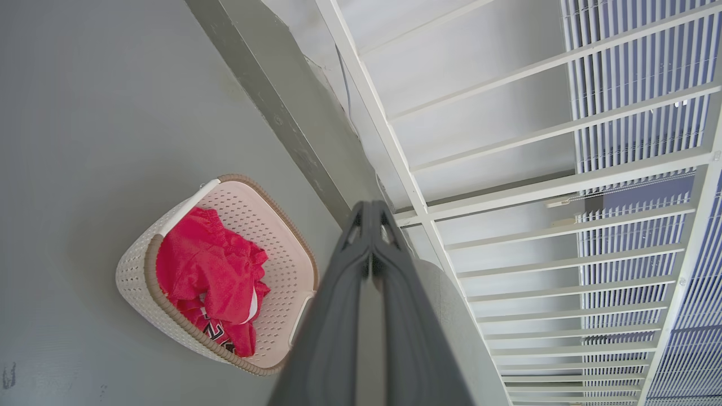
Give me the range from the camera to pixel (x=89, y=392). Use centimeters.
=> 30.8 centimeters
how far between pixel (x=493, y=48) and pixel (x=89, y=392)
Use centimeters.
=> 117.9 centimeters
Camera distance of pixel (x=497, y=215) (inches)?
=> 44.6 inches
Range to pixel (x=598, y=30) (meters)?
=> 0.622 meters
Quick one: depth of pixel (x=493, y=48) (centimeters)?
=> 86.1 centimeters
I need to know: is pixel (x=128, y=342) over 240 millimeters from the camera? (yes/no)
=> yes
